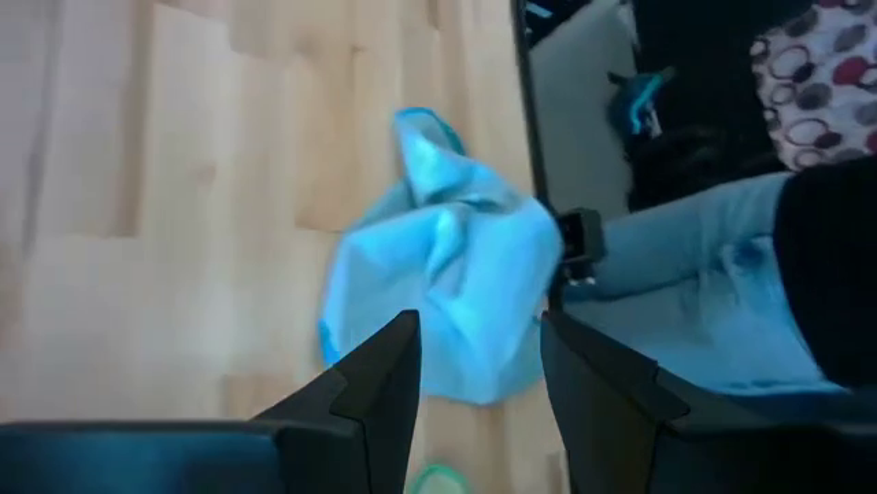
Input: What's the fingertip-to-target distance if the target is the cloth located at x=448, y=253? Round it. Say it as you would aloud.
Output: Twenty-three centimetres.
